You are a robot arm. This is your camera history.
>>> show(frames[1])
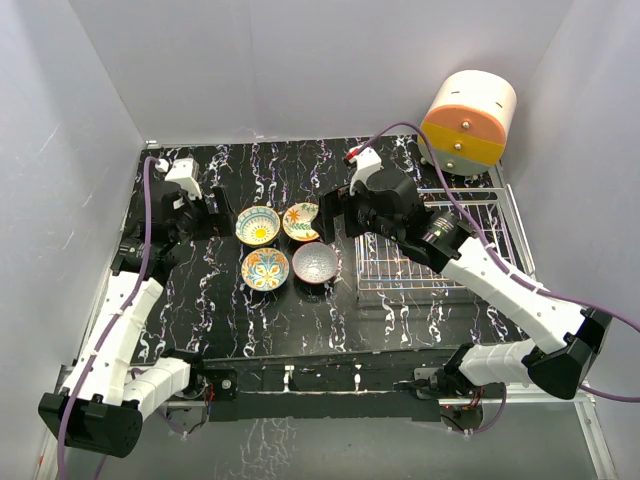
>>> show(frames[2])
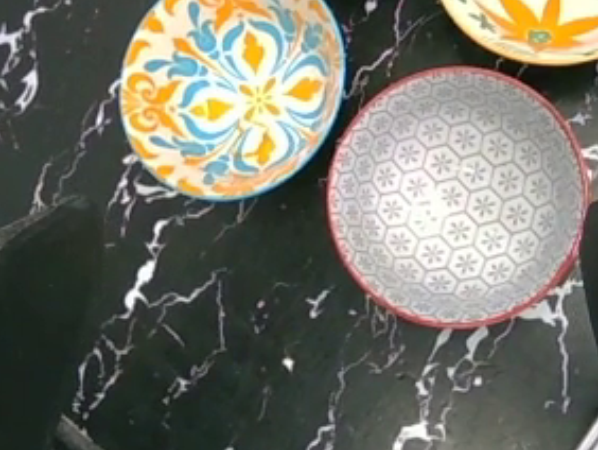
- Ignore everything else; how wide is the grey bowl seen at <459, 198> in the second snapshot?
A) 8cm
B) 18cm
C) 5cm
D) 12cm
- D)
